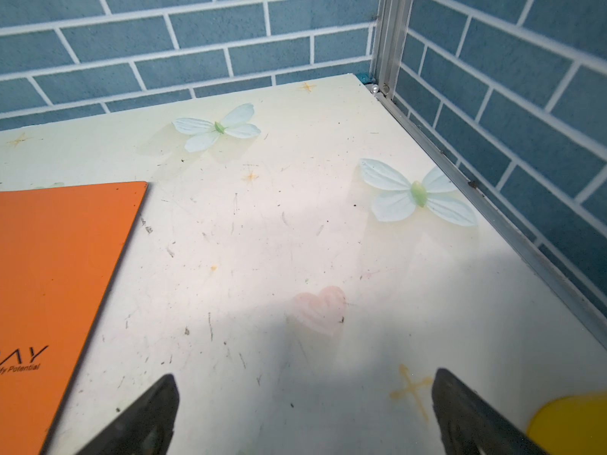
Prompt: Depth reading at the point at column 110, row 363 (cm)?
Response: 15.3

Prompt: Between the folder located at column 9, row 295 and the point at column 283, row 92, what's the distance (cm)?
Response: 35.6

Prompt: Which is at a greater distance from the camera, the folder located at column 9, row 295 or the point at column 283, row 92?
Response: point at column 283, row 92

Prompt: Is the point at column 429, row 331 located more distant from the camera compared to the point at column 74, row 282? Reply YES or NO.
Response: NO

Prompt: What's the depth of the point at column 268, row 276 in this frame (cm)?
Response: 18.9

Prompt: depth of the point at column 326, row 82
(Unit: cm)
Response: 39.3

